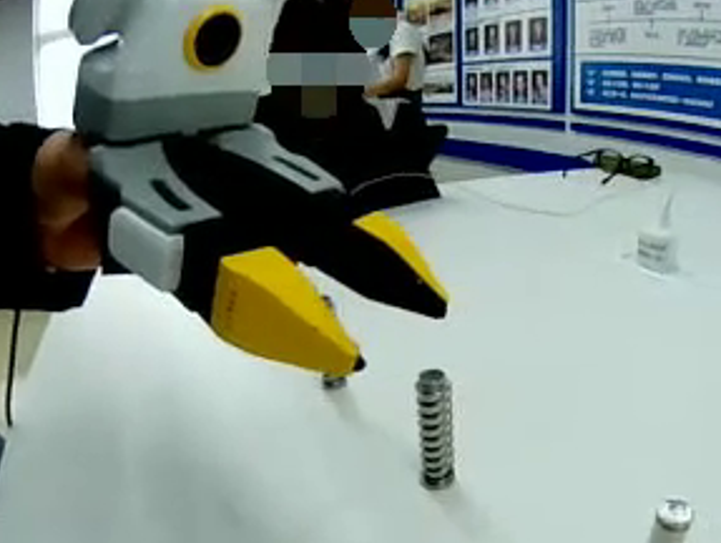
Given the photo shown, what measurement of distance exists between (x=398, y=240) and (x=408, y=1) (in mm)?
4729

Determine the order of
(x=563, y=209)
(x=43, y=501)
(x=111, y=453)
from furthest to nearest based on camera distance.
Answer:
(x=563, y=209)
(x=111, y=453)
(x=43, y=501)

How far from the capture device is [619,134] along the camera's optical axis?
2490mm

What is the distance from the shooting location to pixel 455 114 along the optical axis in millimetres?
3903

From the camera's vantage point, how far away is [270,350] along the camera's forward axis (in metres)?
0.146

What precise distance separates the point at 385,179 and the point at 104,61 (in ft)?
2.046

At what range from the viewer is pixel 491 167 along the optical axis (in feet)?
11.968

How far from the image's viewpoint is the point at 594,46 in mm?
2492

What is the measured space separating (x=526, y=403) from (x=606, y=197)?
619 millimetres

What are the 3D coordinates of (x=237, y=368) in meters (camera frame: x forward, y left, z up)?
(0.361, 0.087, -0.064)

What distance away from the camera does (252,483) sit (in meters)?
0.244

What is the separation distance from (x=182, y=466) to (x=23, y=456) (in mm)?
131

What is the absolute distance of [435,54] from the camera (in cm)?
400.0

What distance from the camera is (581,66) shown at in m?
2.620

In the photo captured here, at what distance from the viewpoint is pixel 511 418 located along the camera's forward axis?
27.0 centimetres

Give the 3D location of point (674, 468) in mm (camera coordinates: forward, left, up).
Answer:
(210, -150, -93)

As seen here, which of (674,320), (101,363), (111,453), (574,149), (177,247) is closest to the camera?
(177,247)

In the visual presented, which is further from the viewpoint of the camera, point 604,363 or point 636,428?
point 604,363

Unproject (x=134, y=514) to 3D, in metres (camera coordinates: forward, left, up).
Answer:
(0.229, 0.119, -0.113)

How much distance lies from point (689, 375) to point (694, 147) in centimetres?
228.6

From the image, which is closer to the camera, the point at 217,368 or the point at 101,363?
the point at 217,368

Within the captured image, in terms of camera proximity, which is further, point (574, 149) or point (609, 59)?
point (574, 149)

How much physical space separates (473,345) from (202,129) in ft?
0.756
